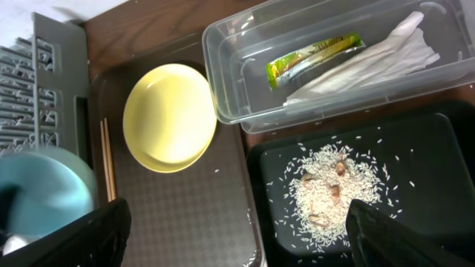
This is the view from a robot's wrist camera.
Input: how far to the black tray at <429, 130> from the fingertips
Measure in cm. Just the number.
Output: 32.0
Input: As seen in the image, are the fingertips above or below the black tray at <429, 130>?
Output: below
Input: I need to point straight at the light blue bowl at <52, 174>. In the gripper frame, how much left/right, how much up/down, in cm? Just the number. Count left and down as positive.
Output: [23.1, 10.2]
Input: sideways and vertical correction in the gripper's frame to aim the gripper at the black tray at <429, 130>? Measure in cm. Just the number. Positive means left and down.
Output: [-24.2, 5.1]
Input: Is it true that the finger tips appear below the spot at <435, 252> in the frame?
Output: no
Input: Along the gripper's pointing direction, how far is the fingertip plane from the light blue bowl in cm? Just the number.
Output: 17.7
